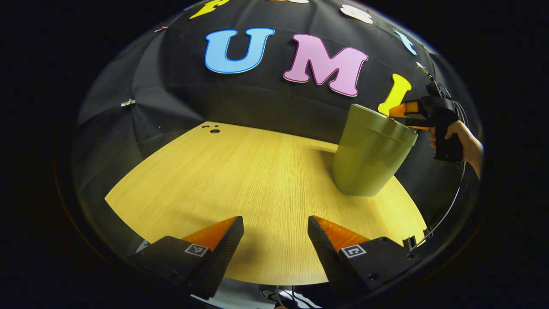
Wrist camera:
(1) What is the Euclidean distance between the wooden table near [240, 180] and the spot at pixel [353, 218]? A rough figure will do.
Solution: around 367 mm
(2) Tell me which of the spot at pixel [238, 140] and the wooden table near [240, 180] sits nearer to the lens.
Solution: the wooden table near [240, 180]
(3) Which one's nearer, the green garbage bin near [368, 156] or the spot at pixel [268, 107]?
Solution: the green garbage bin near [368, 156]
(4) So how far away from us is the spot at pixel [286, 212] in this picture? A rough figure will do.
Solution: around 324 mm
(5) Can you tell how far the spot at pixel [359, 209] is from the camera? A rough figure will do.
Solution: around 352 mm
